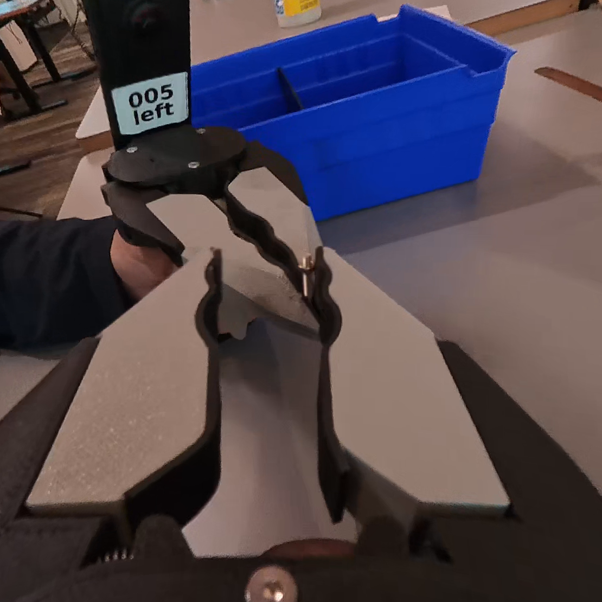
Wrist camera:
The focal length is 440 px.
From where this photo was taken, how far away is the spot at [495, 177]? Reply in plain English.
=> Looks like 38.6 cm.
Has the spot at [88, 298] got more than 20 cm of space between it and the camera? Answer yes or no.
=> Yes.
how far away is the spot at [409, 178] from the camera in this shot
Reply in plain English.
=> 36.6 cm, roughly.
Find the depth of the spot at [333, 96]. Reply in plain English.
=> Roughly 49.3 cm from the viewpoint.
Can you tell how far the spot at [242, 471] is from the camera? Reply in plain English.
=> Its depth is about 23.2 cm.
So how far away from us is the spot at [422, 500] in this picture? Reply in plain English.
=> The spot at [422, 500] sits about 6.5 cm away.
